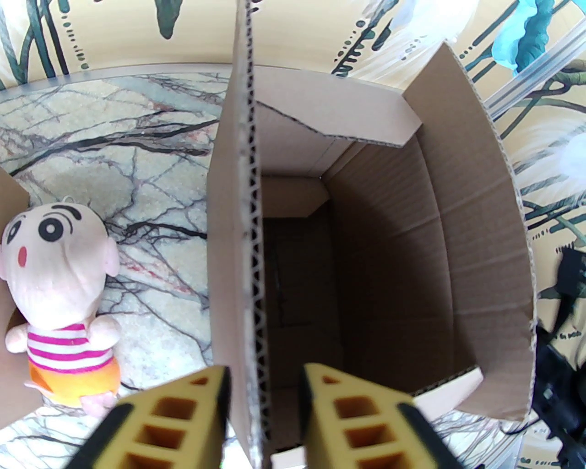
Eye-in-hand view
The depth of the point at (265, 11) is 0.305 m.
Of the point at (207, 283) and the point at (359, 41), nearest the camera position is the point at (207, 283).
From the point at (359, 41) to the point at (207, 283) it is 0.382 m.
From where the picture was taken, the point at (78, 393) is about 0.171 m away.
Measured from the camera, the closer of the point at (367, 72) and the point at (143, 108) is the point at (143, 108).
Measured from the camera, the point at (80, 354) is 0.179 m away.
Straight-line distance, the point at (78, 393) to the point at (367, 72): 0.558 m.
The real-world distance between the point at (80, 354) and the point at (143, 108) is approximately 0.274 m.
